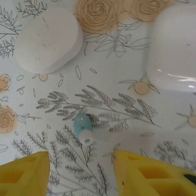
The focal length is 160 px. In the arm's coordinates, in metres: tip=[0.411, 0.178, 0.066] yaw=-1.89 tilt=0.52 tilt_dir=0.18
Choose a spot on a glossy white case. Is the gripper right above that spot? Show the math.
Glossy white case: pixel (179, 47)
Where the gripper would land: (92, 143)
Offset right in the picture ≈ 0.062 m
Offset up in the picture ≈ 0.069 m
Picture right, in the arm's axes = (cos(yaw), sin(yaw)) = (cos(-1.89), sin(-1.89)) = (-0.314, -0.949)
Picture up, in the arm's axes = (-sin(yaw), cos(yaw)) = (0.949, -0.314)
Move = offset right × picture right + offset up × picture up = 0.062 × (-0.314, -0.949) + 0.069 × (0.949, -0.314) = (0.046, -0.081) m
Goal = tip + move = (0.411, 0.178) + (0.046, -0.081) = (0.457, 0.097) m
Distance to move = √(0.046² + (-0.081)²) = 0.093 m
Lined up (within 0.02 m)? 0.093 ≥ 0.02, so no
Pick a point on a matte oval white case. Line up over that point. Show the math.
Matte oval white case: pixel (48, 39)
Where the gripper would land: (92, 143)
Offset right in the picture ≈ -0.031 m
Offset up in the picture ≈ 0.081 m
Picture right, in the arm's axes = (cos(yaw), sin(yaw)) = (cos(-1.89), sin(-1.89)) = (-0.314, -0.949)
Picture up, in the arm's axes = (-sin(yaw), cos(yaw)) = (0.949, -0.314)
Move = offset right × picture right + offset up × picture up = -0.031 × (-0.314, -0.949) + 0.081 × (0.949, -0.314) = (0.087, 0.004) m
Goal = tip + move = (0.411, 0.178) + (0.087, 0.004) = (0.498, 0.182) m
Distance to move = √(0.087² + 0.004²) = 0.087 m
Lined up already (within 0.02 m)? 0.087 ≥ 0.02, so no
